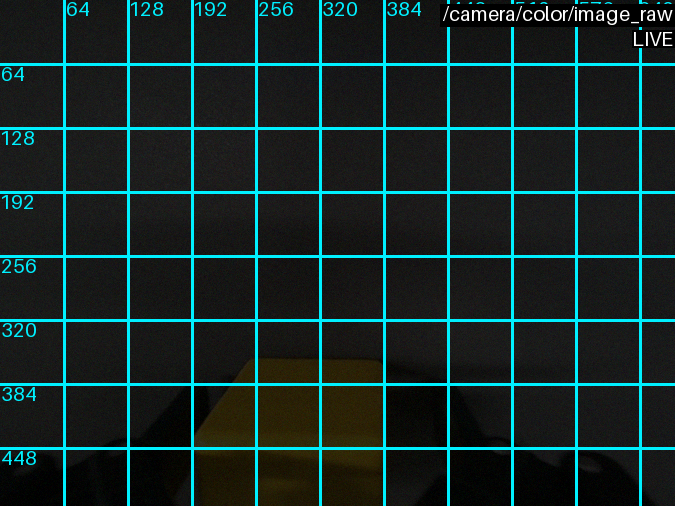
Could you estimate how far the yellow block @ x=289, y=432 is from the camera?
0.105 meters
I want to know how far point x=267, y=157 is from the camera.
0.141 meters
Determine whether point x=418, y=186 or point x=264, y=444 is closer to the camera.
Point x=264, y=444
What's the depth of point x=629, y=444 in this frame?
0.147 meters
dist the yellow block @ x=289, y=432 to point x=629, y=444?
0.127 meters
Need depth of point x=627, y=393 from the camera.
0.144 meters
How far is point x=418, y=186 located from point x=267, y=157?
0.053 meters
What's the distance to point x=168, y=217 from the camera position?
0.147 meters
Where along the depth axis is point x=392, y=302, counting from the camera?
0.145 meters
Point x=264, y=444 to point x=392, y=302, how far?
0.065 meters
